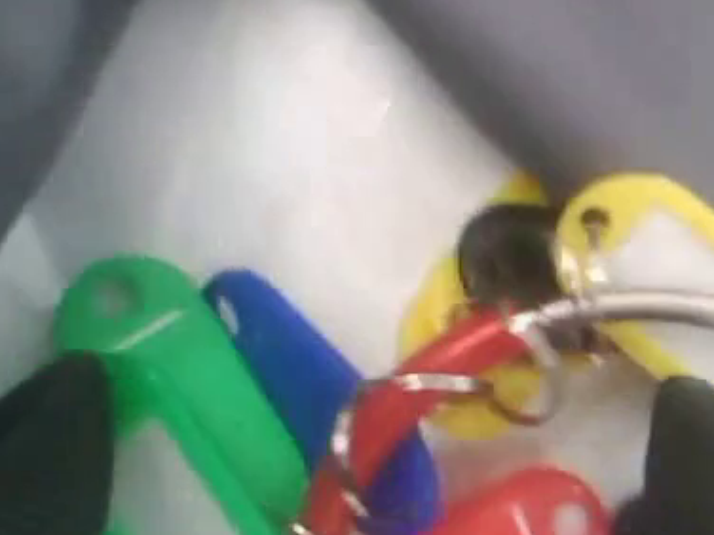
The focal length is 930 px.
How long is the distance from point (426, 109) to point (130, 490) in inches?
2.74

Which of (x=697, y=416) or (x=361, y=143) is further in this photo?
(x=361, y=143)

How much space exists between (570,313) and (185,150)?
0.064 meters

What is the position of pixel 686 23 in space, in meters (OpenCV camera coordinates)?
(0.049, -0.036, 0.136)

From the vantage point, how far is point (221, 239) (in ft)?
0.474

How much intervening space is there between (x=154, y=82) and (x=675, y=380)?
0.087 meters

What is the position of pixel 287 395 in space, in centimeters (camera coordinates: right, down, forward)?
(-0.9, 1.7, 12.7)

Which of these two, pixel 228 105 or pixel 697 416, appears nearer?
pixel 697 416

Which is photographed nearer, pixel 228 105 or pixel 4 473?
pixel 4 473

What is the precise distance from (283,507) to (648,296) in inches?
2.11

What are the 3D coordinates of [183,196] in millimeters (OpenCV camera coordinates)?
(-27, -11, 144)

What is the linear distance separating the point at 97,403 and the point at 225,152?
4.7 centimetres

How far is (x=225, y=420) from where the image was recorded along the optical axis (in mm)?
123

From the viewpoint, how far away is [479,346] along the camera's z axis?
12.0 centimetres

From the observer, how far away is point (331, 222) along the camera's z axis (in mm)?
145

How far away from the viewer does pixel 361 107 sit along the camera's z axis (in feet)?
0.476

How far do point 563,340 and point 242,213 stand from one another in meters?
0.053

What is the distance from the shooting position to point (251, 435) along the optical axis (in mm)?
123

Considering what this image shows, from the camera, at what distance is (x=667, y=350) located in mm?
122

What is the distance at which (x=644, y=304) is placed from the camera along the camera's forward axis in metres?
0.118

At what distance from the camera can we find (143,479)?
0.394ft
